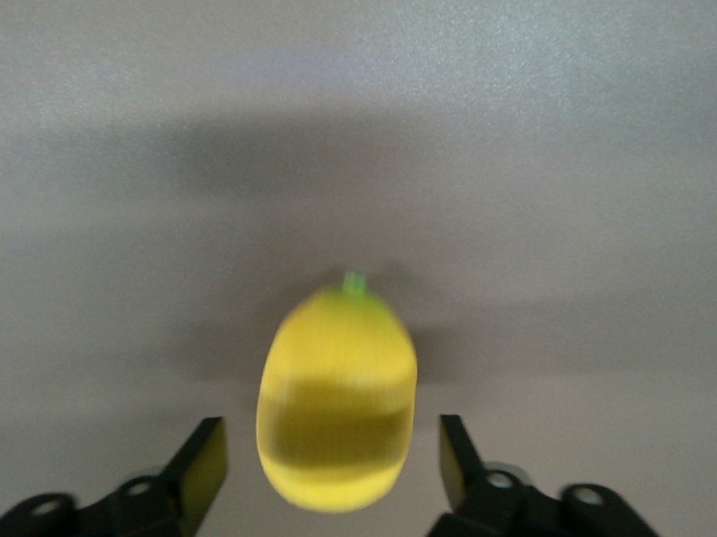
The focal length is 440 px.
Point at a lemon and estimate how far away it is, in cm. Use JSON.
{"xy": [337, 392], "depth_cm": 15.1}
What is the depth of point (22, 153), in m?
0.18
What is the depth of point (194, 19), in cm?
15.6
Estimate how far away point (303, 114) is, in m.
0.17
